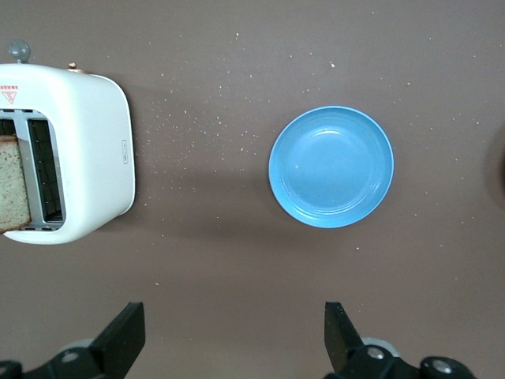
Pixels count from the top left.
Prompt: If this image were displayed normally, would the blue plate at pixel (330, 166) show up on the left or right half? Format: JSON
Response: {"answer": "right"}

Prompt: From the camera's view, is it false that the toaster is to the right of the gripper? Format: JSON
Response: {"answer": "yes"}

